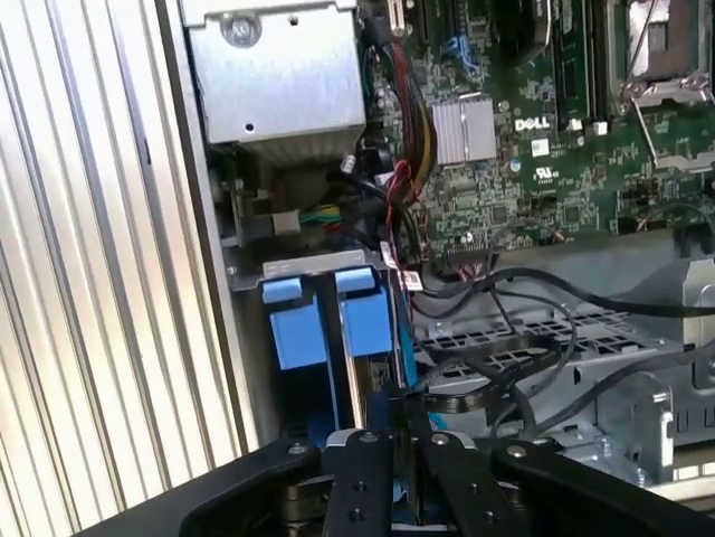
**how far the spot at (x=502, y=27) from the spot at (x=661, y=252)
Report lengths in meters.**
0.227m or so.

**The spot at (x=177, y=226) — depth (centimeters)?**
33.0cm.

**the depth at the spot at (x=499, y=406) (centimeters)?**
It's roughly 27.2cm from the lens.

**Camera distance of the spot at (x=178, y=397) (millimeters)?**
Roughly 348mm from the viewpoint.

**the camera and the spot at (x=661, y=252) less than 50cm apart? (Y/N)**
Y

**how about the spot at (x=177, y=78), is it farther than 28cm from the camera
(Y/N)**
N

